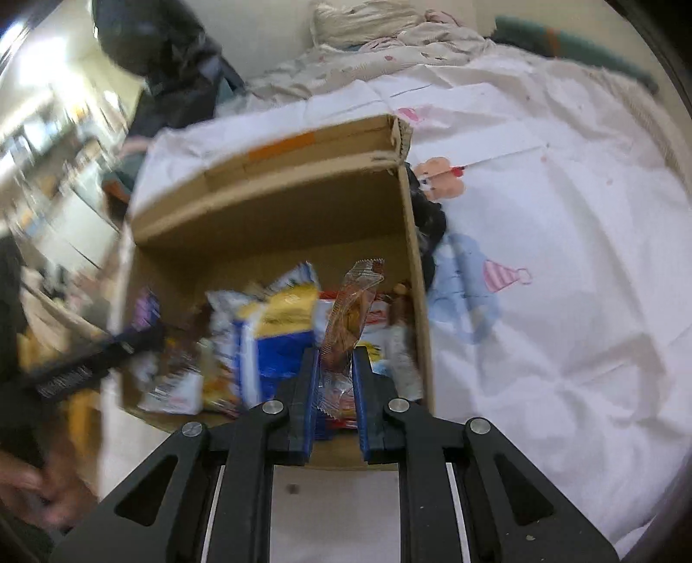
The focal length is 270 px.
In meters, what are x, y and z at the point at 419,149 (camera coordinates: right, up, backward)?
(0.134, 0.220, -0.367)

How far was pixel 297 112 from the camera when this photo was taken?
606mm

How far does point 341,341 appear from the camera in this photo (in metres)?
0.132

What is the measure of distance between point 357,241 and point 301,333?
12.8 cm

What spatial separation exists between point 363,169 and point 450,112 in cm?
35.1

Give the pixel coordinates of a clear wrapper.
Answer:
(348, 321)

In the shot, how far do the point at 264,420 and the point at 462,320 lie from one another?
0.209 m

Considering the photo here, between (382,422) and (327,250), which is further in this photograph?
(327,250)

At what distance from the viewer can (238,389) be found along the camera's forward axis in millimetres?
160

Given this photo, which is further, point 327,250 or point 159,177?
point 159,177

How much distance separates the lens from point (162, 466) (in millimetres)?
47

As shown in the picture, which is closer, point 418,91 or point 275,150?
point 275,150

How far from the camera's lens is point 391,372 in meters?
0.172

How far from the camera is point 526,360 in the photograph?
180 mm

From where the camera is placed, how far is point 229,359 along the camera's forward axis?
206 mm

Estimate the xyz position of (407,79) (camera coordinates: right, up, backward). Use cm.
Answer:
(19.8, 56.8, -54.4)

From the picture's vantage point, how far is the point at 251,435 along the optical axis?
63 millimetres

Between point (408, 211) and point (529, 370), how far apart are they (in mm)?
172
